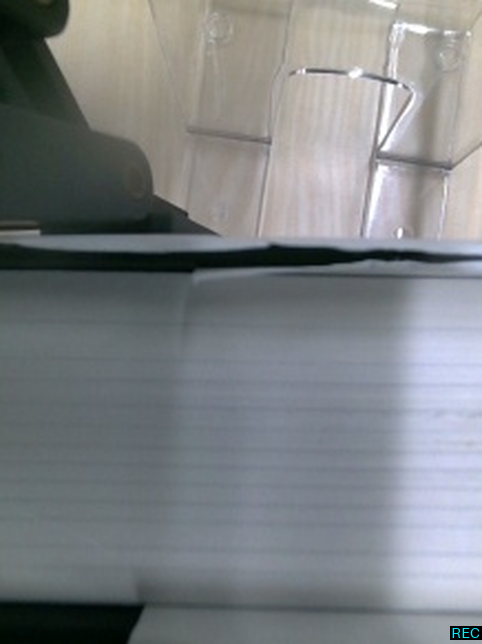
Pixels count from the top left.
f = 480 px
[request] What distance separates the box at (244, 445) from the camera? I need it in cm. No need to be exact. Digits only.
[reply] 6
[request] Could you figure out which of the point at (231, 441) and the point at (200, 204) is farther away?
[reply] point at (200, 204)
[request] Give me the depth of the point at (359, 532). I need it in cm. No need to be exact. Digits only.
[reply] 6
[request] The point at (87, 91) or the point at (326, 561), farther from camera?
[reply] point at (87, 91)
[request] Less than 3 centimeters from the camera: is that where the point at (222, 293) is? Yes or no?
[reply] no
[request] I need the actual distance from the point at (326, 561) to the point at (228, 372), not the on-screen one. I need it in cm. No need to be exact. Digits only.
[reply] 3
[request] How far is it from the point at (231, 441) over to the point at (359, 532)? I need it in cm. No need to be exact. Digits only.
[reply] 2
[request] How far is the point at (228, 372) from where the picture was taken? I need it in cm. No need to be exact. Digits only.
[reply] 7
